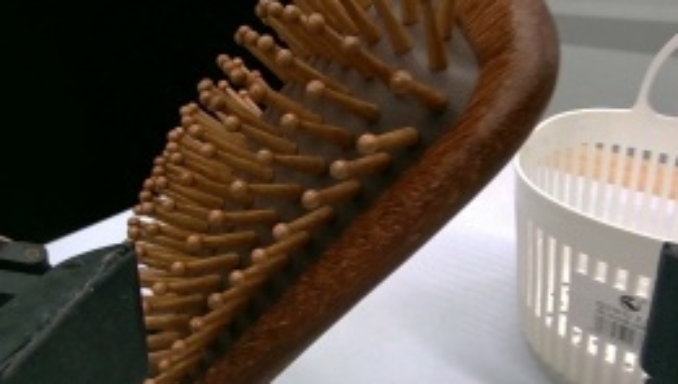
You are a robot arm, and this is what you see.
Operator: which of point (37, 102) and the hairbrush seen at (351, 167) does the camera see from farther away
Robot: point (37, 102)
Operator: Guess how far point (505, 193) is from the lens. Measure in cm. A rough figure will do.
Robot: approx. 44 centimeters
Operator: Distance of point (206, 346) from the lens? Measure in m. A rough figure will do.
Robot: approx. 0.13 meters
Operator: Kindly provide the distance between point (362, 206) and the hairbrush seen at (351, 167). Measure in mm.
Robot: approx. 8 millimeters
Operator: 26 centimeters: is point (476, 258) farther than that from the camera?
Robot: yes
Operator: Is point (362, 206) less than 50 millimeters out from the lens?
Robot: no
